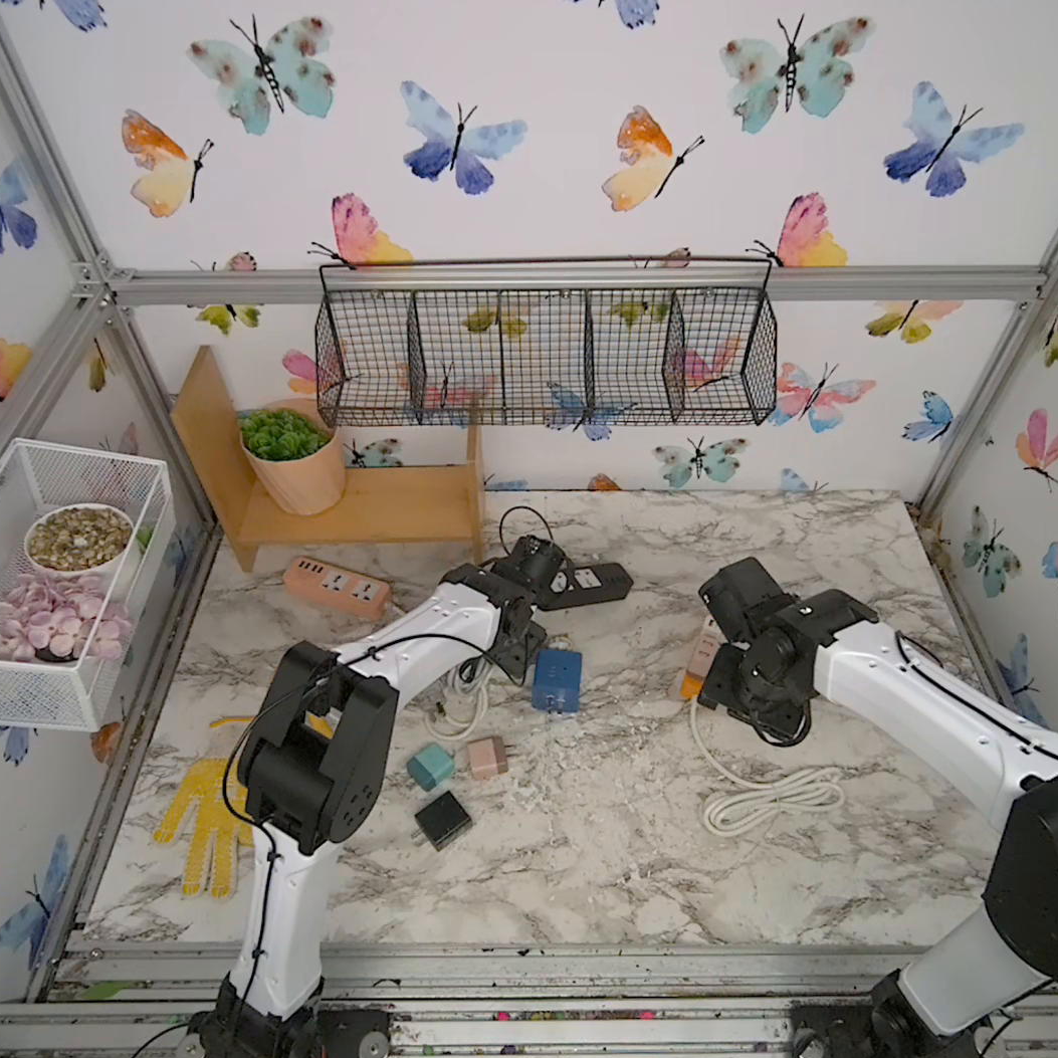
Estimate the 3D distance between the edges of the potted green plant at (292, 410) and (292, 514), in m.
0.147
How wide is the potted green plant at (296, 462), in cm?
12.3
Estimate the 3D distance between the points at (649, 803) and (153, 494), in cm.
64.9
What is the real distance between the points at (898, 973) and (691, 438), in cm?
79.3
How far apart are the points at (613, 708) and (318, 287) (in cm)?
65.0
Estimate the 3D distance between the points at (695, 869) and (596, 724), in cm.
21.2
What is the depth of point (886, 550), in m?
1.174
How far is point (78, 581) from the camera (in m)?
0.671
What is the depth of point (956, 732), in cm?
50.7
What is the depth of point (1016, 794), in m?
0.464
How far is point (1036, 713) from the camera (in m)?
1.013
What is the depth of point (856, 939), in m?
0.823
